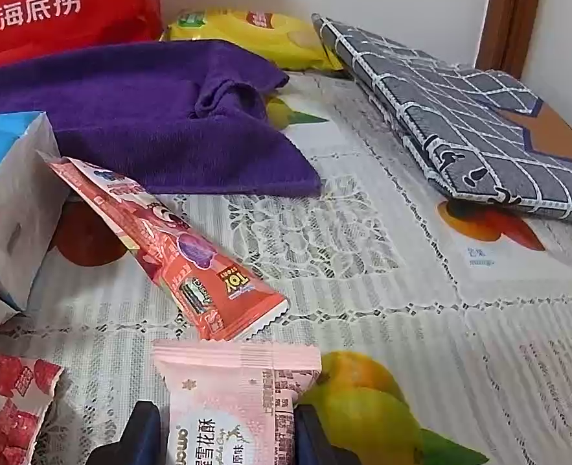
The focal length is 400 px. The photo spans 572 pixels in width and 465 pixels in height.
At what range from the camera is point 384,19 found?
487mm

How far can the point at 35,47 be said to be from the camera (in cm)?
31.8

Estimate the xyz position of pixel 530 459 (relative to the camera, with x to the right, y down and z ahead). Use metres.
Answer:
(0.098, 0.077, 0.113)

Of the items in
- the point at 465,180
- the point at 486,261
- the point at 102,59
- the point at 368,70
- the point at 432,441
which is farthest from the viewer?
the point at 102,59

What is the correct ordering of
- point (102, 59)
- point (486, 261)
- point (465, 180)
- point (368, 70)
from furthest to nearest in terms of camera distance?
point (102, 59), point (368, 70), point (465, 180), point (486, 261)

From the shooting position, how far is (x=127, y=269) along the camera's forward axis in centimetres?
16.1

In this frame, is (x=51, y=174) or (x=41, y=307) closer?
(x=41, y=307)

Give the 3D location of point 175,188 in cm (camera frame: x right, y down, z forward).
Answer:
(-5.7, -2.4, 20.4)

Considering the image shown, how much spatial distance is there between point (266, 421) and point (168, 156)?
0.142 m

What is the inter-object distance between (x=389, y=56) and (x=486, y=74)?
13.2cm

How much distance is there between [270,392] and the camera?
0.342ft

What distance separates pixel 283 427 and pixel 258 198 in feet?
0.434

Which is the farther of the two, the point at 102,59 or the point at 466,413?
the point at 102,59

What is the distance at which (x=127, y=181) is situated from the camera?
0.167 metres

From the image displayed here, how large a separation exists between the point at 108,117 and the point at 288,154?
0.478ft

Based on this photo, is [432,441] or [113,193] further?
[113,193]

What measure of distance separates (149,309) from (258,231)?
0.065m

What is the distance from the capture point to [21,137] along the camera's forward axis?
0.449ft

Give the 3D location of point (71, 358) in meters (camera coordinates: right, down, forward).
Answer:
(-0.077, 0.044, 0.123)

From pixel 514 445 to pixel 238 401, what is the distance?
0.107 meters

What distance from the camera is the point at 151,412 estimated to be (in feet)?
0.306

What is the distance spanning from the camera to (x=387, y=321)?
0.510 feet

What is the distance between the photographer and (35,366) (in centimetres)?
11.0
